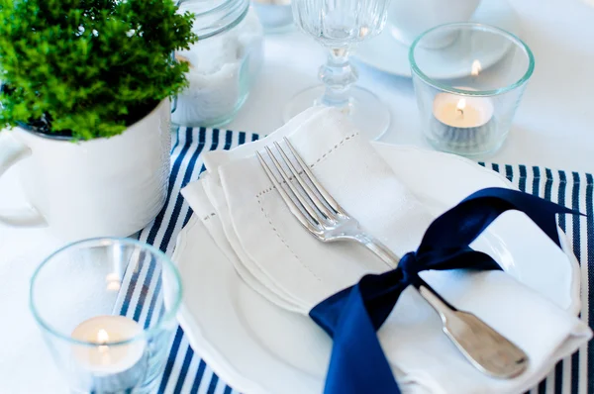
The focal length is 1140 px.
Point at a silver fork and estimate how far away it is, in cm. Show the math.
Pixel: (349, 229)
Endpoints: (256, 153), (520, 373)
Span in pixels = sqrt((520 - 256)**2 + (373 - 153)**2) = 344 px
Real span ~ 19.5 cm
Depth = focal length * real span / span in pixels = 1140 * 19.5 / 344 = 64.6 cm
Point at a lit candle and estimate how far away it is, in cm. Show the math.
Pixel: (461, 120)
Endpoints: (433, 113), (489, 126)
Span in pixels = sqrt((489 - 433)**2 + (126 - 113)**2) = 57 px
Real span ~ 3.9 cm
Depth = focal length * real span / span in pixels = 1140 * 3.9 / 57 = 78.0 cm
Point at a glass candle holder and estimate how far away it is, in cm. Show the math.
Pixel: (468, 85)
Endpoints: (461, 154), (475, 23)
Span in pixels = sqrt((475 - 461)**2 + (154 - 23)**2) = 132 px
Real span ~ 9.0 cm
Depth = focal length * real span / span in pixels = 1140 * 9.0 / 132 = 77.7 cm
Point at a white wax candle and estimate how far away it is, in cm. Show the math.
Pixel: (103, 349)
Endpoints: (73, 345), (144, 343)
Span in pixels = sqrt((144 - 73)**2 + (345 - 343)**2) = 71 px
Real span ~ 3.7 cm
Depth = focal length * real span / span in pixels = 1140 * 3.7 / 71 = 59.4 cm
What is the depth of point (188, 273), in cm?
63.7
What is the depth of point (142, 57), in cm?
62.8
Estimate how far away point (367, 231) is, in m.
0.667
